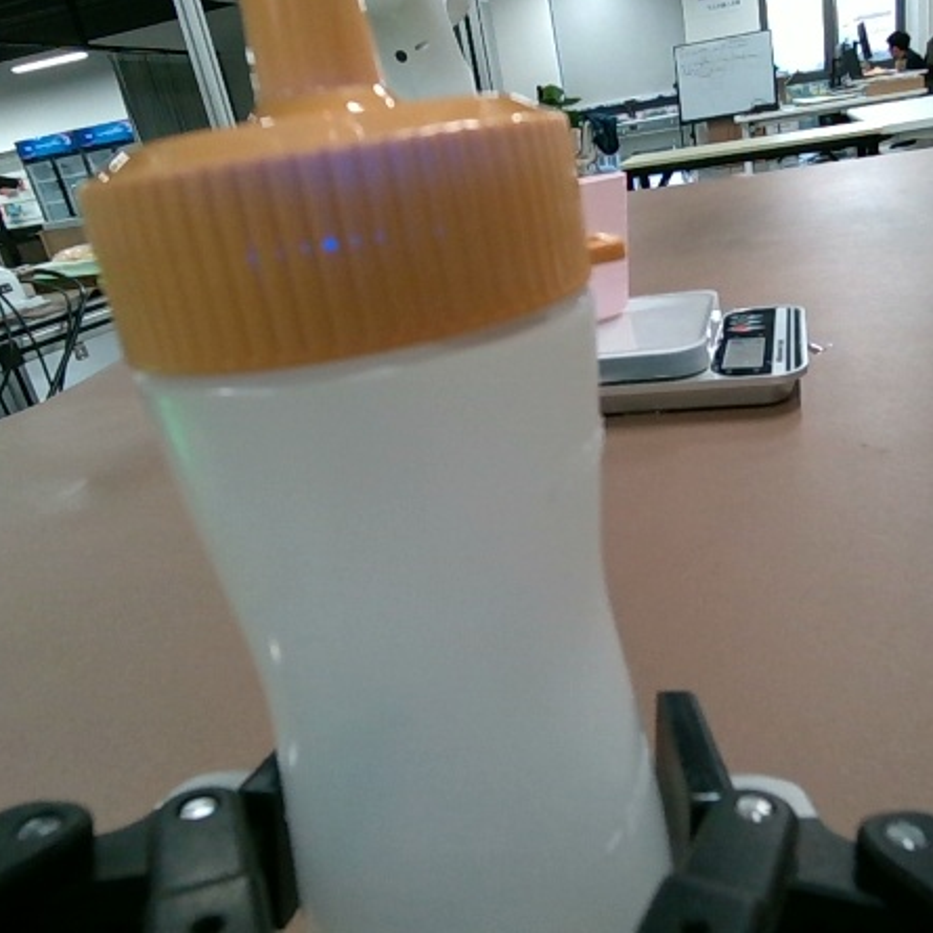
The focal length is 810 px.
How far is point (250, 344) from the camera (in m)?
0.08
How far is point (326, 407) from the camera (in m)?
0.08
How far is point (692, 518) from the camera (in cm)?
33.1
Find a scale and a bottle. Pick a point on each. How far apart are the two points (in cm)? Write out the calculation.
Scale: pixel (674, 355), depth: about 42.9 cm
Bottle: pixel (346, 273), depth: about 7.5 cm
Difference in the image plane: about 8.0 cm
Depth difference = 42.9 - 7.5 = 35.4 cm
Straight-line distance = sqrt(difference in the image plane^2 + depth difference^2) = sqrt(8.0^2 + 35.4^2) = 36.3 cm
